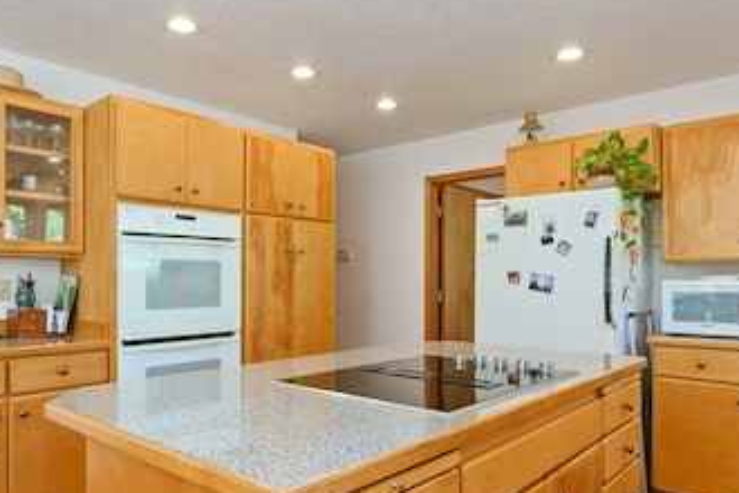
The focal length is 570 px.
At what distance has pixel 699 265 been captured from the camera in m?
3.48

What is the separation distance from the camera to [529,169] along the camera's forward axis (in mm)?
3823

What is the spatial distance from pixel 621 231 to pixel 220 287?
222cm

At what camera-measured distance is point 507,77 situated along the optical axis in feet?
11.2

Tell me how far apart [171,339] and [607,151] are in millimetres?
2588

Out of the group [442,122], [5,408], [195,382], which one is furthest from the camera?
[442,122]

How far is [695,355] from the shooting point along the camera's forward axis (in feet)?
9.75

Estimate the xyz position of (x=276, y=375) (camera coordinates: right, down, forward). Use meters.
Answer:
(-0.28, 0.39, 1.65)

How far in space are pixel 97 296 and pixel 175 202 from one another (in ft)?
2.08

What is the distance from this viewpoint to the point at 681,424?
298 cm

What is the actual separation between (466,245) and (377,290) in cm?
98

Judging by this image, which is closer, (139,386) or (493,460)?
(493,460)

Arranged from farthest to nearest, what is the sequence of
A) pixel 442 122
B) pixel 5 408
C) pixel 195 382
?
pixel 442 122 → pixel 5 408 → pixel 195 382

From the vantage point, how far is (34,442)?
2.40m

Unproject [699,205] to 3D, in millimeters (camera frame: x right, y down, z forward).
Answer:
(1799, -210, 3225)

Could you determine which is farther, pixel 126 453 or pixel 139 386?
pixel 139 386

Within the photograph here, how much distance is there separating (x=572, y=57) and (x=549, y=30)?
38 centimetres

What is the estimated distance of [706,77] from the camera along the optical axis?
137 inches

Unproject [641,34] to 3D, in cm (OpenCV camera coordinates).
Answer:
(130, -100, 287)

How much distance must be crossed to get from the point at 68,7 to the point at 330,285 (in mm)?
2177

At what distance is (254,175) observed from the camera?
3.45 metres

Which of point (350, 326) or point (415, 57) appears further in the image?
point (350, 326)

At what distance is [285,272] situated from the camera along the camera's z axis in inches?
142
